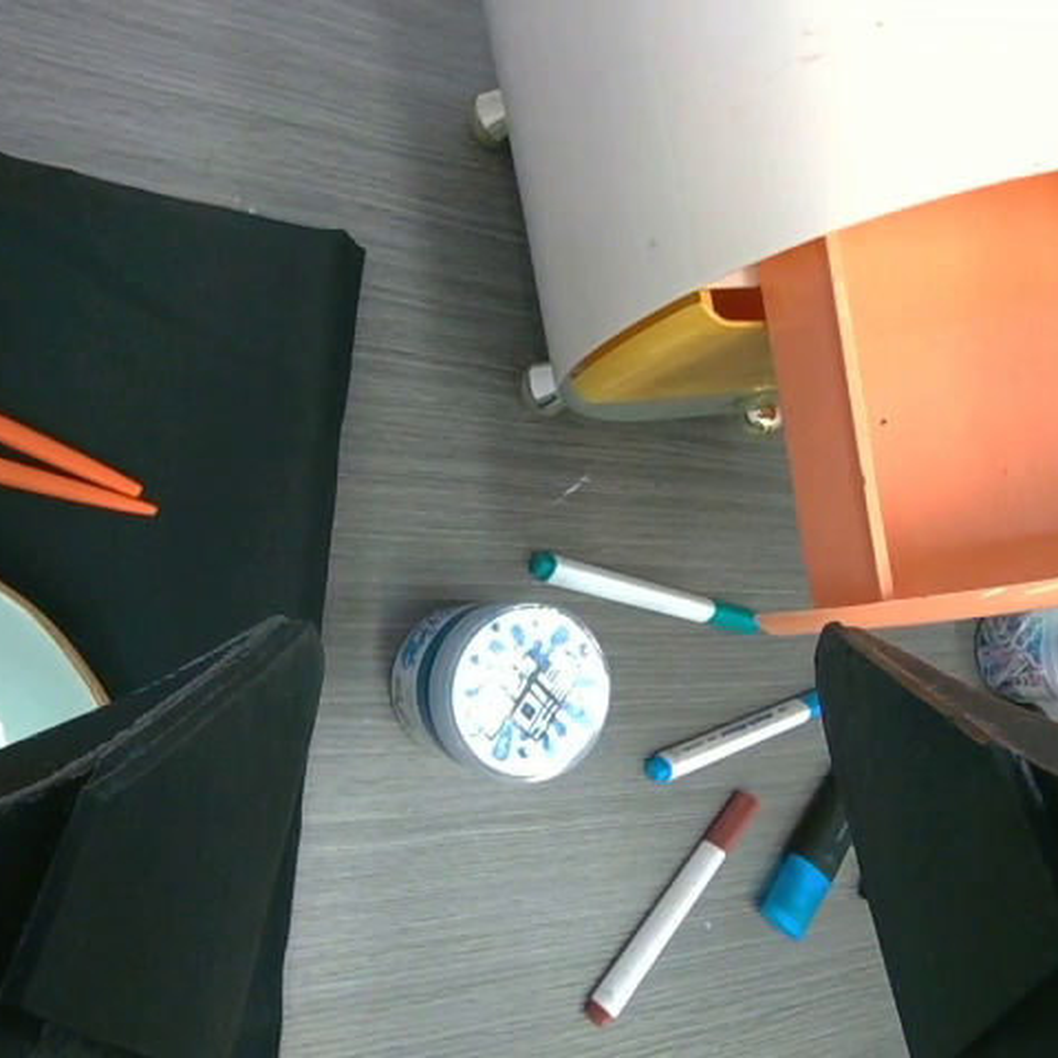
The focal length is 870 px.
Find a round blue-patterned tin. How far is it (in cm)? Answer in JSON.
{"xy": [499, 688], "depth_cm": 29.8}
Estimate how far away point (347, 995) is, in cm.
32.9
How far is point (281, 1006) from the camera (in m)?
0.314
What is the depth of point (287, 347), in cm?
33.5
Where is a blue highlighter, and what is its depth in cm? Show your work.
Location: (821, 838)
Edge pixels: (789, 845), (839, 868)
Apparent span = sqrt((839 - 789)^2 + (868 - 845)^2) = 55 px
True span ≈ 2.6 cm
Depth = focal length * true span / apparent span = 870 * 2.6 / 55 = 41.1 cm
